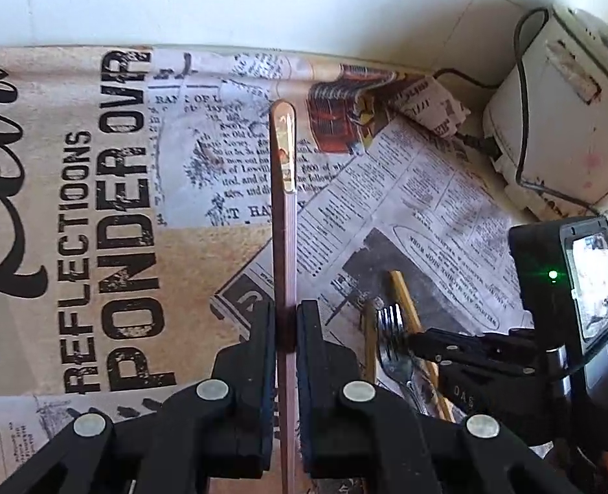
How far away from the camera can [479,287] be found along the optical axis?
1.125ft

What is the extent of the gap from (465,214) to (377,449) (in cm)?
36.4

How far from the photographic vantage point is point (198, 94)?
352 mm

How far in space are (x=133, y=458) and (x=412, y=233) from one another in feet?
1.02

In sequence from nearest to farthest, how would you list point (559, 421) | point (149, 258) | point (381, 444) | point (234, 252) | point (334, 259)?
point (381, 444), point (559, 421), point (149, 258), point (234, 252), point (334, 259)

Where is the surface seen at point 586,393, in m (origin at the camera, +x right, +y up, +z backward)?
(0.119, -0.064, -0.129)

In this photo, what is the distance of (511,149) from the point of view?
403mm

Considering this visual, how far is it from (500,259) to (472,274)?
0.163 feet

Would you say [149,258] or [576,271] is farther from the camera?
[149,258]

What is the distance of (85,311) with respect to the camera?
0.22 metres

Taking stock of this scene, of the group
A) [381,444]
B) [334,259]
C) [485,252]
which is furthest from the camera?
[485,252]

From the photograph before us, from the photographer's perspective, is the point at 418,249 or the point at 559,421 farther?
the point at 418,249

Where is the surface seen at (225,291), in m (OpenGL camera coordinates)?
(-0.053, -0.030, -0.265)

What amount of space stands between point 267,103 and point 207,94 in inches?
2.37

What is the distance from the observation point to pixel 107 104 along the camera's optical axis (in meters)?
0.31

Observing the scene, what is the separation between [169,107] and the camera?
0.33 meters

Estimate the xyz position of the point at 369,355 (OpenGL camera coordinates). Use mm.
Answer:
(46, -76, -271)

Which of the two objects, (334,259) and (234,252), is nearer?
(234,252)

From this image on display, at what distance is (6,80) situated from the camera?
0.25m

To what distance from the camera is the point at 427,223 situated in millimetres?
359

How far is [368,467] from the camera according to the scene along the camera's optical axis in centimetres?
6.9

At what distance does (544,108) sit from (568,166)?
0.07 meters

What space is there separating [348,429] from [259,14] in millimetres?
347
